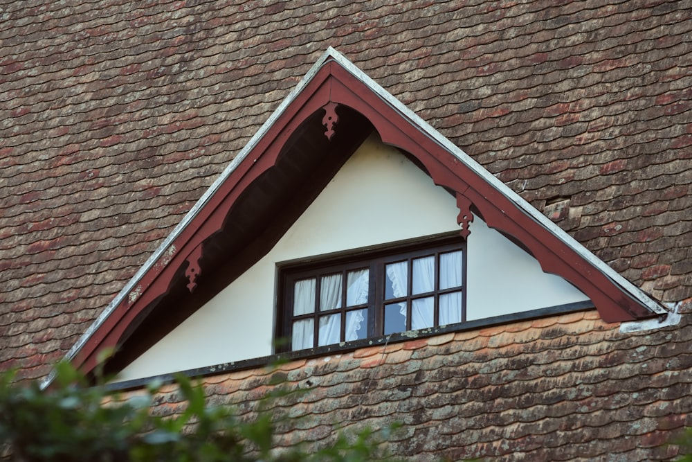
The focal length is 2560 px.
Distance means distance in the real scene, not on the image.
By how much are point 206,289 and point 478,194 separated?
2.80 meters

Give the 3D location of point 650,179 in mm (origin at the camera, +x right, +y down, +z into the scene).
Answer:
(1957, -333, 16406)

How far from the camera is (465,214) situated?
15547mm

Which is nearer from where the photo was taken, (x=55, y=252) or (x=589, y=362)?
(x=589, y=362)

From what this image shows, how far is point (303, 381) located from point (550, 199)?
2.06 m

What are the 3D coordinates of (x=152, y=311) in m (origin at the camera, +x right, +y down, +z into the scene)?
(-1.31, 0.54, 17.28)

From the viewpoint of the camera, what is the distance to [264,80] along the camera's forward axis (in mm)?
20984

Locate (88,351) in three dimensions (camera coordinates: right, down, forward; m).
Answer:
(-1.72, 0.80, 17.08)

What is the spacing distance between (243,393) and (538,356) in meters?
2.43

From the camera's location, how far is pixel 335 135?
1794 centimetres

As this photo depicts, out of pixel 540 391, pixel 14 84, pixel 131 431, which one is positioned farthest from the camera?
pixel 14 84

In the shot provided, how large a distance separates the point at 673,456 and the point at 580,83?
533 centimetres

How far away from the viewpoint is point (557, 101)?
18.0 meters

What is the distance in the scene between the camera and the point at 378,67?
65.9 ft

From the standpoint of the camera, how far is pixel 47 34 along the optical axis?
24250mm

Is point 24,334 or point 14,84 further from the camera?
point 14,84

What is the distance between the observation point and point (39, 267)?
1997 centimetres

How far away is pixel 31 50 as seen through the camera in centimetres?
2414

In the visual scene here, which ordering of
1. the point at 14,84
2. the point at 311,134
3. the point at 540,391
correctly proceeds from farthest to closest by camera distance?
the point at 14,84, the point at 311,134, the point at 540,391

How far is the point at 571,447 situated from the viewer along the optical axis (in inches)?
551

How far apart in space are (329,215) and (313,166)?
49 cm

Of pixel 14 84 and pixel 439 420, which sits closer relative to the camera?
pixel 439 420

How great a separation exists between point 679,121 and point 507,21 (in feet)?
10.0
